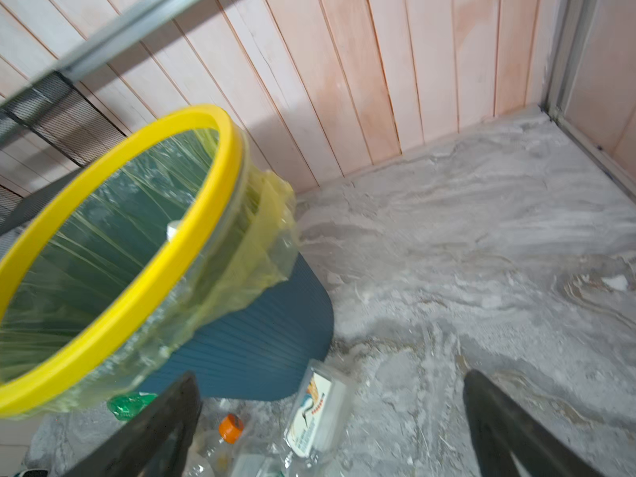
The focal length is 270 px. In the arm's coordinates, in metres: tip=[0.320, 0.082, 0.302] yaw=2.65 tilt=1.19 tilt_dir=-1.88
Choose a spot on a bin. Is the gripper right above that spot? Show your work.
Bin: pixel (87, 309)
Going straight down, the gripper lands at: (431, 439)
Gap right in the image ≈ -0.307 m
Gap up in the image ≈ 0.105 m
Image right, in the arm's axes = (cos(yaw), sin(yaw)) = (cos(2.65), sin(2.65)) = (-0.882, 0.472)
Image up, in the arm's axes = (-sin(yaw), cos(yaw)) = (-0.472, -0.882)
Move = gap right × image right + gap up × image up = -0.307 × (-0.882, 0.472) + 0.105 × (-0.472, -0.882) = (0.221, -0.238) m
New position = tip + move = (0.320, 0.082) + (0.221, -0.238) = (0.541, -0.156) m
Distance to move = √(0.221² + (-0.238)²) = 0.325 m
Lined up (within 0.02 m)? 0.325 ≥ 0.02, so no
